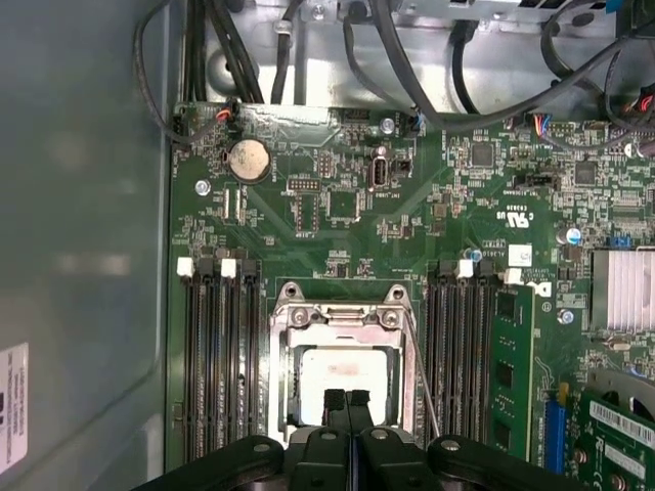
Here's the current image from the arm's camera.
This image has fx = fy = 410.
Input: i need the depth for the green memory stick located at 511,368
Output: 7.7 in
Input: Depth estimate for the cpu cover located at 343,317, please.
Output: 8.1 in
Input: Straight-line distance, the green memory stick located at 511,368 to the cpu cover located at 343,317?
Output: 3.3 in
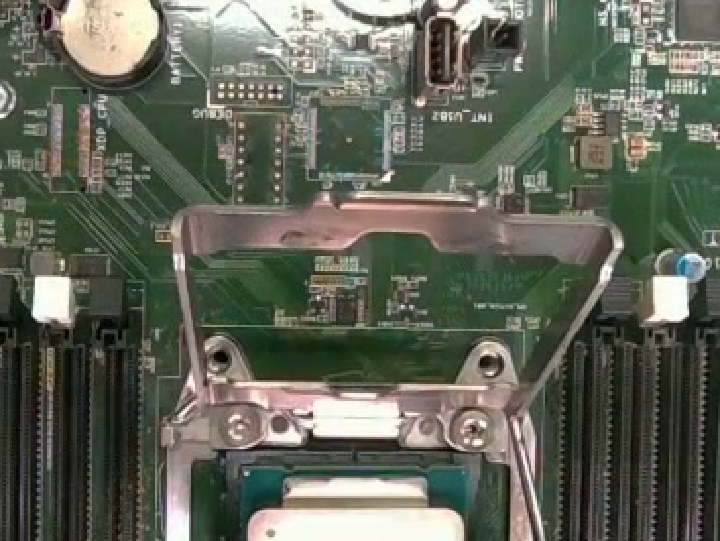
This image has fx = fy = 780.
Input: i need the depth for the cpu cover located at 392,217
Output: 6.4 in
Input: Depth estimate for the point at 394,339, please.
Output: 6.4 in
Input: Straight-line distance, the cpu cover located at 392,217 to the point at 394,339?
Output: 1.0 in
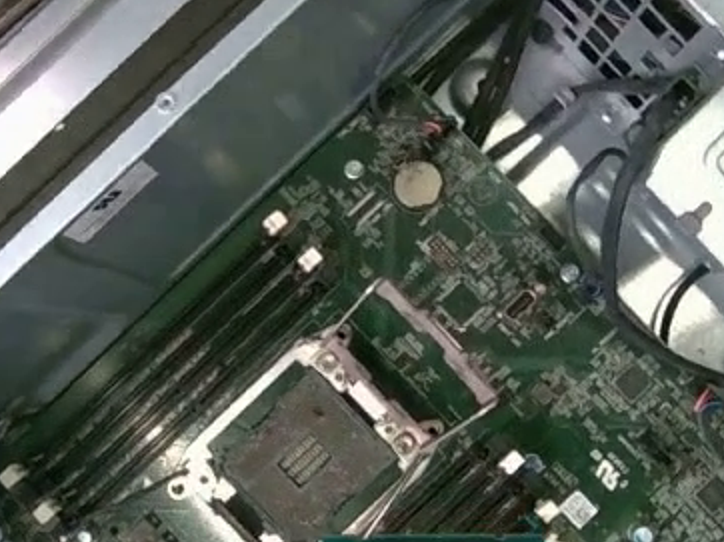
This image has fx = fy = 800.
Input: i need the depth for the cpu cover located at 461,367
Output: 12.9 in
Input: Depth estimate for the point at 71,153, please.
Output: 7.5 in
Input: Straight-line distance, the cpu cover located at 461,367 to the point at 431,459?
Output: 1.6 in
